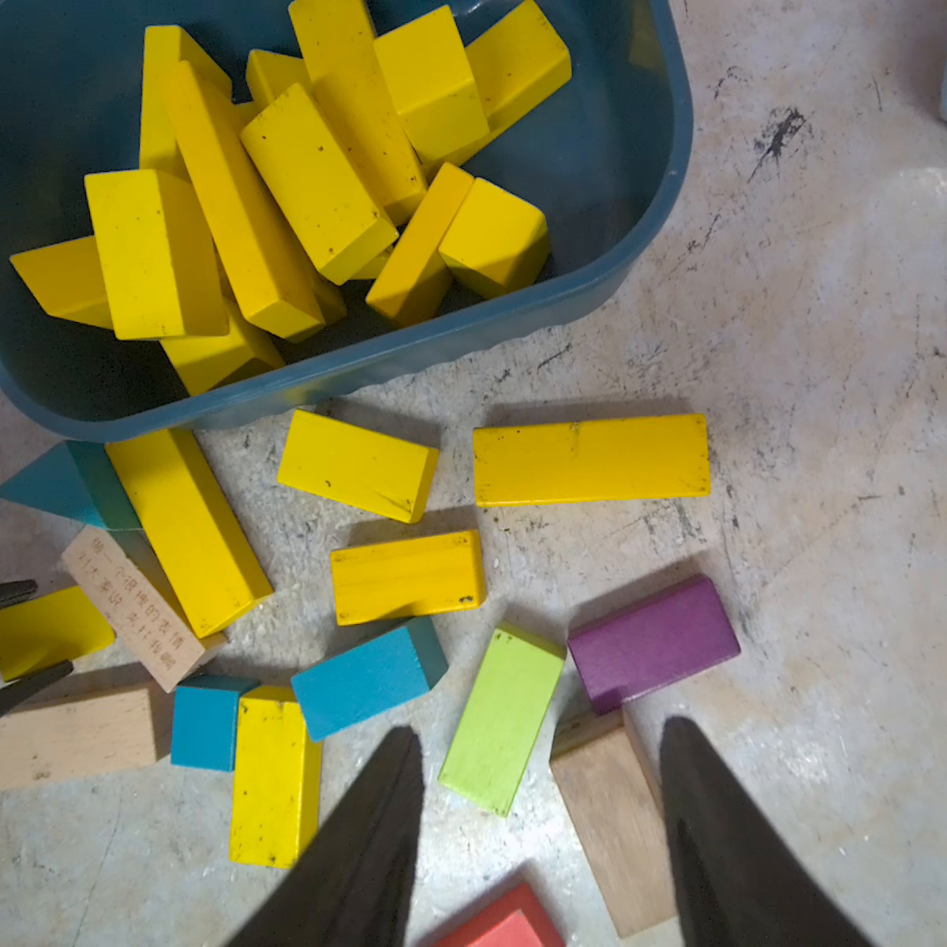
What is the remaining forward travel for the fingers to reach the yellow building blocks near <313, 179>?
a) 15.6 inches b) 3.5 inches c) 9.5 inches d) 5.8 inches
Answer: d)
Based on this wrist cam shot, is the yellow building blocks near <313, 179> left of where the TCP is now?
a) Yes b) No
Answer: a)
